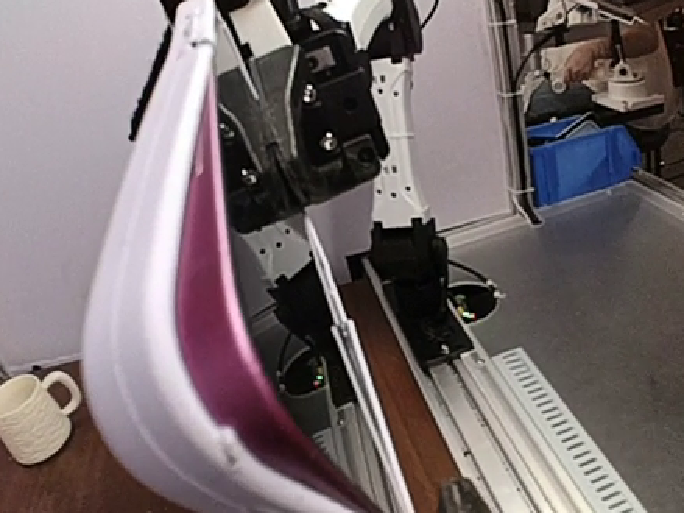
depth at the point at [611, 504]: 38 centimeters
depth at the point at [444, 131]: 80 centimeters
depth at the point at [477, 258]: 79 centimeters
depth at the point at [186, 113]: 7 centimeters
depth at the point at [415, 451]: 50 centimeters
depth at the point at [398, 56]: 55 centimeters
